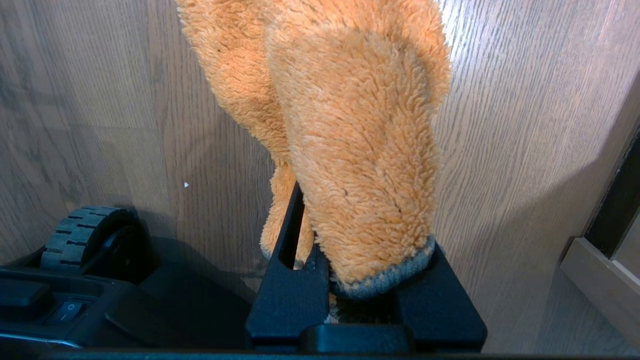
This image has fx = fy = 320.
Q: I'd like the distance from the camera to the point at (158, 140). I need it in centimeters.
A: 43.8cm
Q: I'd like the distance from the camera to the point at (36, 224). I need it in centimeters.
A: 52.3cm
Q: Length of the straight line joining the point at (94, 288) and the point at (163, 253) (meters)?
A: 0.175m
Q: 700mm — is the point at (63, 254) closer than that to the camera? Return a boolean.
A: True
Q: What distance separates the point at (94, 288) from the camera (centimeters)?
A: 34.5cm
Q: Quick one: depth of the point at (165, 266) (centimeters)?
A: 51.1cm
